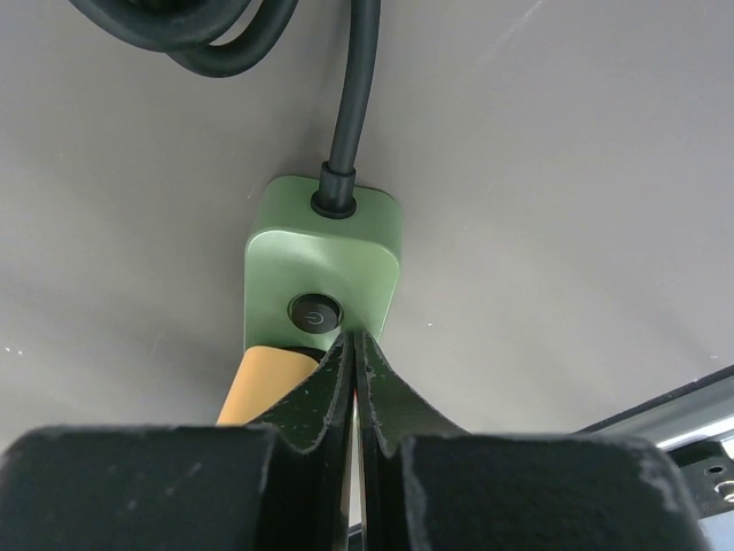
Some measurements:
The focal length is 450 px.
Can you tell how far the point at (412, 40) is from the camera? -> 114 mm or so.
How far is it from the point at (111, 133) over to the point at (132, 80)? -> They're about 19 mm apart.
What depth does the camera see the point at (278, 268) at? -> Estimated at 129 mm.
What's the range from the camera to the point at (303, 367)? -> I'd estimate 147 mm.
Is the camera more than 200 mm away from the point at (538, 139)? -> nope
How far is the point at (278, 268) located from the point at (538, 139)? -> The distance is about 84 mm.
